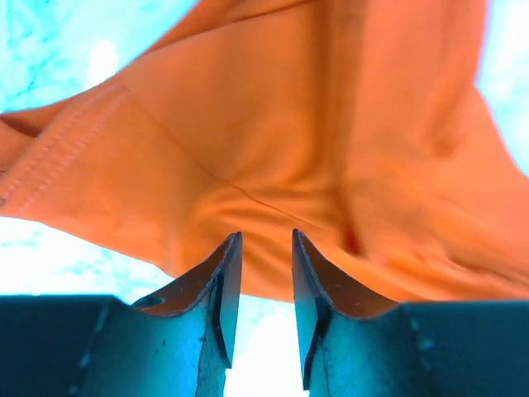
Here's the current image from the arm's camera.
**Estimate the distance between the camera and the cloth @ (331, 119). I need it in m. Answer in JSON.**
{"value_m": 0.172}

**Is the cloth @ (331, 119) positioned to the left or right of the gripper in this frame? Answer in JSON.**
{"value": "right"}

